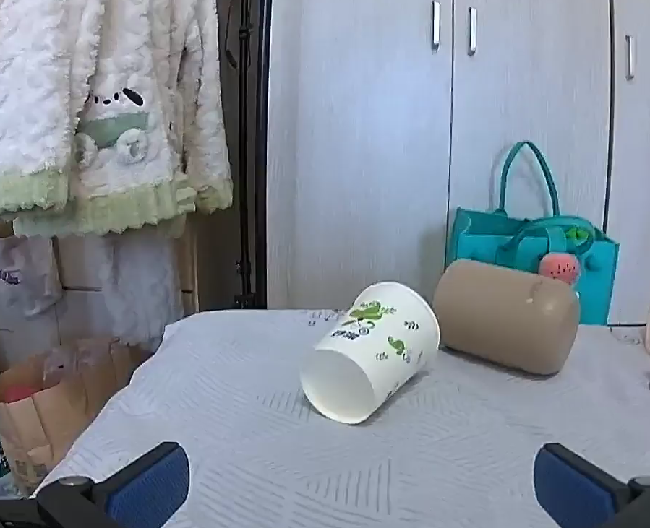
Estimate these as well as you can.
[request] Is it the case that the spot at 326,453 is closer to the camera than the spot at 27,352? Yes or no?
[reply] Yes
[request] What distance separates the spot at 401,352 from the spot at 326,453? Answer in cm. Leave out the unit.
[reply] 7.8
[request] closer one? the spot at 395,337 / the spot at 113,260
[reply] spot at 395,337
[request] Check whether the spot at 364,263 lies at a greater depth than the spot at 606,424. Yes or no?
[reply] Yes
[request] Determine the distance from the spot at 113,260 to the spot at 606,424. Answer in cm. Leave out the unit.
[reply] 87.8
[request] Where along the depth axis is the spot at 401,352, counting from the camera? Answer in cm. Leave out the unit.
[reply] 31.8
